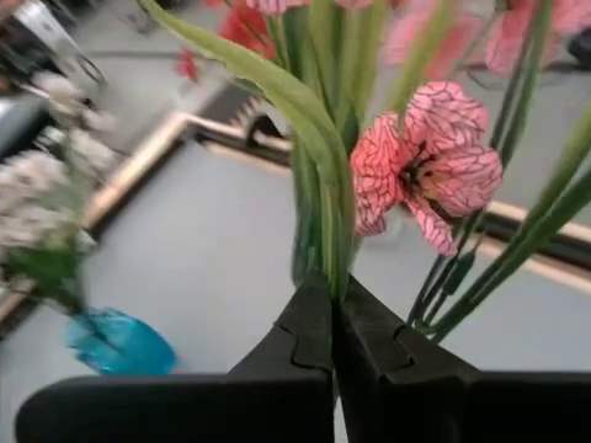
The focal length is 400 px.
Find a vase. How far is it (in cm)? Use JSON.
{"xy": [126, 351], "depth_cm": 42.5}
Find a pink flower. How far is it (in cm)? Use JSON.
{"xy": [429, 166], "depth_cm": 9.1}
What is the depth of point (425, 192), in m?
0.09
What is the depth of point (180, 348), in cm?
50.7
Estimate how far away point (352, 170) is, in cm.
9.5
